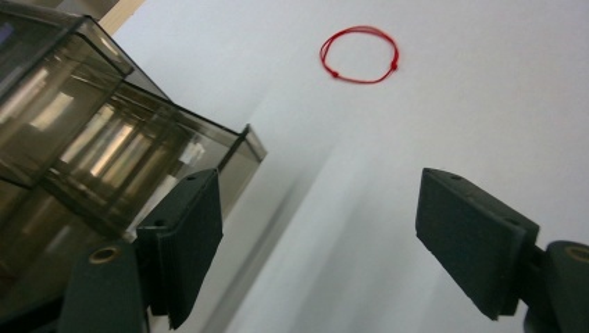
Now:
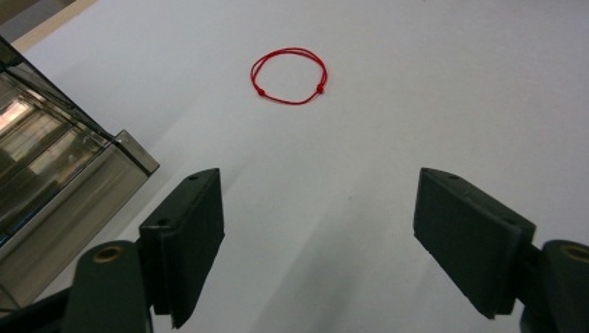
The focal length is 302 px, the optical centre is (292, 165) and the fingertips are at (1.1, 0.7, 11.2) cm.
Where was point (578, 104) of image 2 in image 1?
out of view
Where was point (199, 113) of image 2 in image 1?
[276, 99]
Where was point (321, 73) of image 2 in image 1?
[392, 49]
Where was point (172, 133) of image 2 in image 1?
[255, 121]
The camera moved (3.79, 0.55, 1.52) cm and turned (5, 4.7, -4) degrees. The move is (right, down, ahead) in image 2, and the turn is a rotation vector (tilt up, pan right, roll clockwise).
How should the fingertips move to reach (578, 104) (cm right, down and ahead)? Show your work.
Match in image 1: out of view, so can't triangulate
Estimated depth ~ 16.6 cm
Right of the camera ~ 15.9 cm
Down from the camera ~ -3.4 cm
Offset = (right, down, depth) - fingertips = (15.9, -3.4, 16.6) - (1.1, 0.7, 11.2) = (14.8, -4.1, 5.4) cm
Is that point where the fingertips would close? no
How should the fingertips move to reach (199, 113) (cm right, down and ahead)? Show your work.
Match in image 1: (276, 99)
Lens distortion: small
Without the rotation = (276, 99) rotated by (-5, -4.7, 4) degrees = (255, 124)
Parallax in x = 255 - 199 = 56 px
Pixels from centre = 255 - 292 = -37 px
Depth = (focal length * move right - pixels from centre * move ahead) / parallax = (302 * 3.79 - (-37) * 1.52) / 56 = (1144.58 - (-56.24)) / 56 = 1200.82 / 56 = 21.4 cm
Right of the camera ~ -6.7 cm
Down from the camera ~ -3.8 cm
Offset = (right, down, depth) - fingertips = (-6.7, -3.8, 21.4) - (1.1, 0.7, 11.2) = (-7.8, -4.5, 10.2) cm
Is that point where the fingertips would close? no
